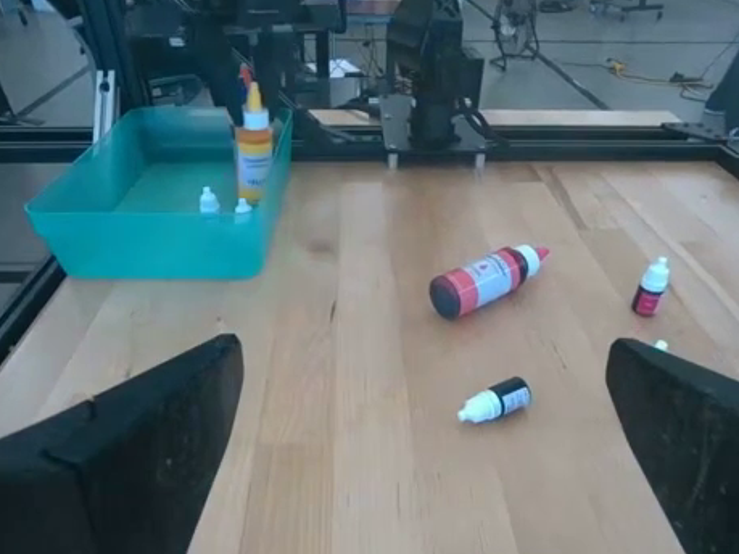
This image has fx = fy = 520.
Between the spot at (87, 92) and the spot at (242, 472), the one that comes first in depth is the spot at (242, 472).
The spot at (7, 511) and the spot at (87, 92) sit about 390.2 centimetres from each other.
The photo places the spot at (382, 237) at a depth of 50.4 centimetres.
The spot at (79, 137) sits 65.2 centimetres from the camera.
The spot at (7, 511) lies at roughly 4.9 centimetres from the camera.
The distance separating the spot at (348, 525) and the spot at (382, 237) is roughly 28.9 centimetres.
